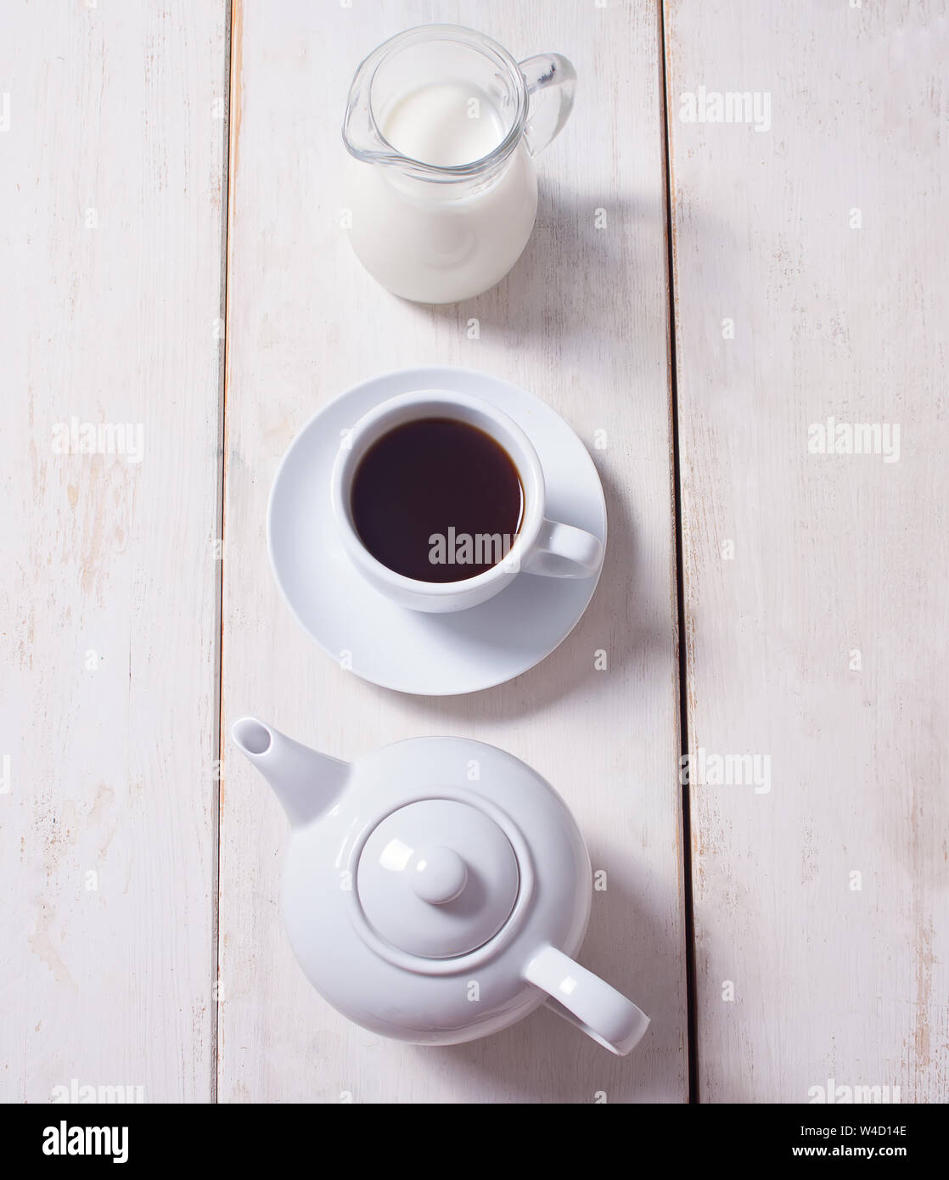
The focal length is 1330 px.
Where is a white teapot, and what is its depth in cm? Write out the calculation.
Position in the image: (437, 891)
Endpoints: (232, 732), (635, 1043)
Size in the image = √((635 - 232)² + (1043 - 732)²) = 509 px
Physical size ≈ 20.2 cm
Distance = focal length · physical size / size in the image = 1330 · 20.2 / 509 = 52.8 cm
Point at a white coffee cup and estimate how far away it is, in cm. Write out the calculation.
Position in the image: (528, 543)
Endpoints: (344, 436), (586, 576)
Size in the image = √((586 - 344)² + (576 - 436)²) = 280 px
Physical size ≈ 11.9 cm
Distance = focal length · physical size / size in the image = 1330 · 11.9 / 280 = 56.5 cm
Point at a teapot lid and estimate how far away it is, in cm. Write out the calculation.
Position in the image: (437, 878)
Endpoints: (356, 891), (516, 865)
Size in the image = √((516 - 356)² + (891 - 865)²) = 162 px
Physical size ≈ 6.2 cm
Distance = focal length · physical size / size in the image = 1330 · 6.2 / 162 = 50.9 cm
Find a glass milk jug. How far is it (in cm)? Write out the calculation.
Position in the image: (449, 157)
Endpoints: (416, 301), (477, 35)
Size in the image = √((477 - 416)² + (301 - 35)²) = 273 px
Physical size ≈ 12.2 cm
Distance = focal length · physical size / size in the image = 1330 · 12.2 / 273 = 59.4 cm
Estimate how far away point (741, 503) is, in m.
0.642
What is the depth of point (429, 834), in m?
0.514
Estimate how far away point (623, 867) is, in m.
0.618
